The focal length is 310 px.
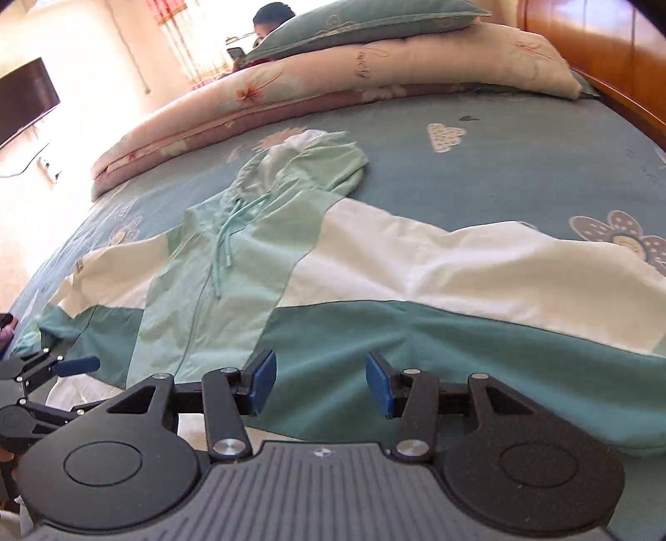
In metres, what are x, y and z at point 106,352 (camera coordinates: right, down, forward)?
(-0.279, 0.086, 0.327)

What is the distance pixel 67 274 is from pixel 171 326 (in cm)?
51.7

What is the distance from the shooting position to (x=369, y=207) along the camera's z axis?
12.34 inches

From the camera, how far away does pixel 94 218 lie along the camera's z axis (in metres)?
0.762

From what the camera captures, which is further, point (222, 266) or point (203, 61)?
point (203, 61)

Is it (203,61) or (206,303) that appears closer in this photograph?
(206,303)

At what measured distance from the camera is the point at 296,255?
1.019 feet

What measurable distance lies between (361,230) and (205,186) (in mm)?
422

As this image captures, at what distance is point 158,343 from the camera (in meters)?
0.311

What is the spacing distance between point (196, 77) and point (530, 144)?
2.633 m

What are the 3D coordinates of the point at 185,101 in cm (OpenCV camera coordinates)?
(-43.7, -59.2, 79.6)

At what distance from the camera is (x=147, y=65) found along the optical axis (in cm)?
181.0

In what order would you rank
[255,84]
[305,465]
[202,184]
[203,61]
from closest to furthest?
1. [305,465]
2. [202,184]
3. [255,84]
4. [203,61]

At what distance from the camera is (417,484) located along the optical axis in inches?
1.81

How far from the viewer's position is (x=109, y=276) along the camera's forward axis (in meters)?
0.419

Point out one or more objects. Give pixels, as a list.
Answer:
- dark TV (25,99)

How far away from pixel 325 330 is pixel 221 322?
0.114 m

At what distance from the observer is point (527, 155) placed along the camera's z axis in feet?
1.216
